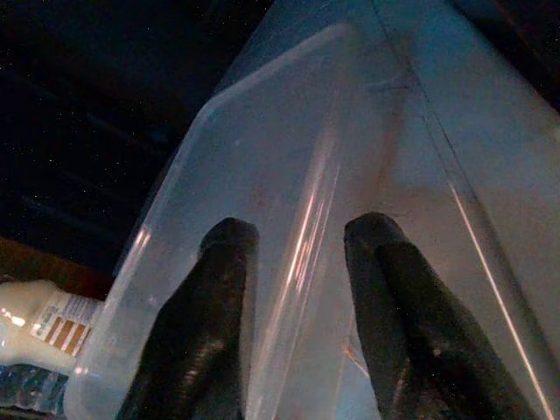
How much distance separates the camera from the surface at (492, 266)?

11 cm

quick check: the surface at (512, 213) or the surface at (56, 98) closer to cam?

The surface at (512, 213)

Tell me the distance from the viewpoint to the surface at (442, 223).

13 cm

